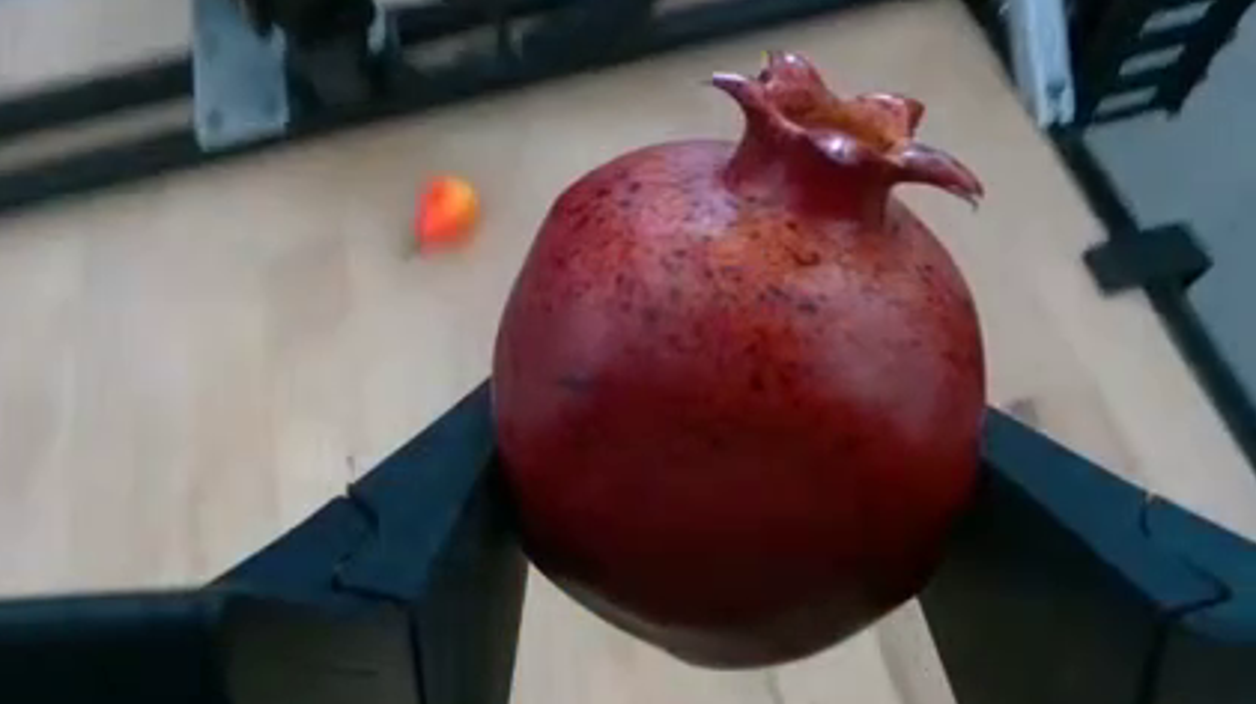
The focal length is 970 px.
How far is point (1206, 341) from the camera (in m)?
0.452
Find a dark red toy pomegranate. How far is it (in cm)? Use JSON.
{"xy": [738, 410], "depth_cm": 7.3}
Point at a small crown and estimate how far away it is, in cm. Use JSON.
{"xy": [833, 120], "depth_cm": 7.8}
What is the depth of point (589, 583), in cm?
8.1
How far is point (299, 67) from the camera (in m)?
0.523
